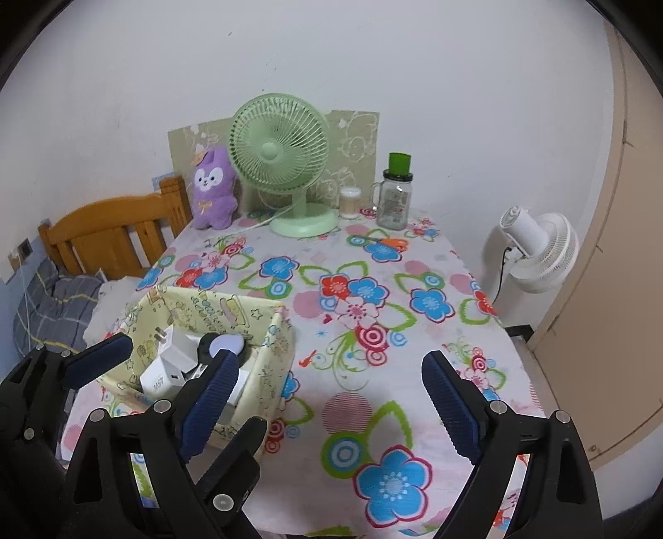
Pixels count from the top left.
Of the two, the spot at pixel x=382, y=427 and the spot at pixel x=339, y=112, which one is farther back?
the spot at pixel x=339, y=112
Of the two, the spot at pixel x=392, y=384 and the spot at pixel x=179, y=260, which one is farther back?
the spot at pixel x=179, y=260
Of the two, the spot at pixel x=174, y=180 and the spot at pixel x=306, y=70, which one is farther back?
the spot at pixel x=174, y=180
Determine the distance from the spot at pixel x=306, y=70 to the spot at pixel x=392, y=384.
27.3 inches
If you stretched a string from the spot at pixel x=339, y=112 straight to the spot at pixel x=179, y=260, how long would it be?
21.1 inches
